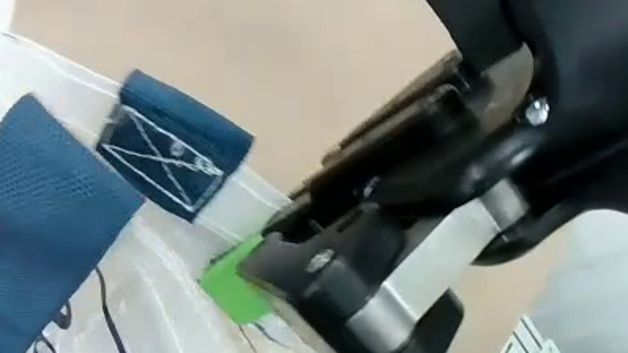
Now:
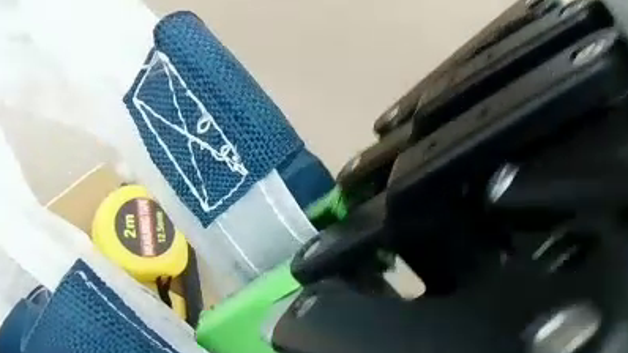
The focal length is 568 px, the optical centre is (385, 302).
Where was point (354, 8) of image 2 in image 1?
[270, 19]
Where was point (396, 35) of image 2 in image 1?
[311, 42]
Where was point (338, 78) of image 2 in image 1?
[258, 85]
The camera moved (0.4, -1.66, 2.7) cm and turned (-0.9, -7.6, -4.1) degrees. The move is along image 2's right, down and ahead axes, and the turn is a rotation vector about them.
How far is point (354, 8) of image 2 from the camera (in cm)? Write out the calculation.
Match in image 1: (270, 19)
Lens distortion: too large to triangulate
Estimated depth ≈ 45.6 cm
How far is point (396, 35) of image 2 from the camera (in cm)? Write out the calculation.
Match in image 1: (311, 42)
Lens distortion: too large to triangulate
Estimated depth ≈ 47.7 cm
